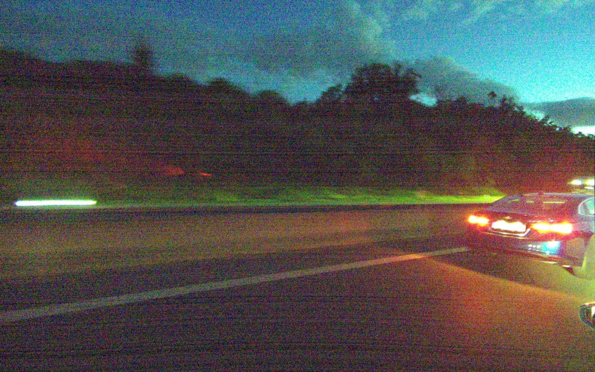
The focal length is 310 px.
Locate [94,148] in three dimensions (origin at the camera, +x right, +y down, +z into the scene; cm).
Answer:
(-1646, -307, 2440)

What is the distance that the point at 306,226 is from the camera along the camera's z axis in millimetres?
7362

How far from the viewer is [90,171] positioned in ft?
79.0

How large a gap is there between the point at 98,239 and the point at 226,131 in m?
34.9

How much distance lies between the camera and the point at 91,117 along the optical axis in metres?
31.2

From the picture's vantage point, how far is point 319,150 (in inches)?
1415

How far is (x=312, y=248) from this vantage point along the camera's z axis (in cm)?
726

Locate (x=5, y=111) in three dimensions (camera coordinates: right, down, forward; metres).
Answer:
(-24.47, -6.11, 25.40)

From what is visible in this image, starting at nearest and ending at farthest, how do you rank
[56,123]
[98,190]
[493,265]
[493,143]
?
[493,265]
[98,190]
[56,123]
[493,143]

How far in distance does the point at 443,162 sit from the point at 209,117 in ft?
118

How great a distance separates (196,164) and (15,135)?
14410mm

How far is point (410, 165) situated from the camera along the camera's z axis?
44808 millimetres

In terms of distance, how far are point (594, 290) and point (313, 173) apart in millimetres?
31140

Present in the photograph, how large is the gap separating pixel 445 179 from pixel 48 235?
51.6 metres

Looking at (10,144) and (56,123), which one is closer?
(10,144)

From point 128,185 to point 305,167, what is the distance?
18.7 m

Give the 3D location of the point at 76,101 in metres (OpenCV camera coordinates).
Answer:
(-23.87, -8.85, 32.59)

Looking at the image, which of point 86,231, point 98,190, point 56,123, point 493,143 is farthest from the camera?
point 493,143

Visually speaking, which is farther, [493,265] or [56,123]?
[56,123]

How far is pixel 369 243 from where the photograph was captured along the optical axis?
814 centimetres

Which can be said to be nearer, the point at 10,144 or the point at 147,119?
the point at 10,144

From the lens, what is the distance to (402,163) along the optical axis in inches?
1846

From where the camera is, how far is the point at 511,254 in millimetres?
4000
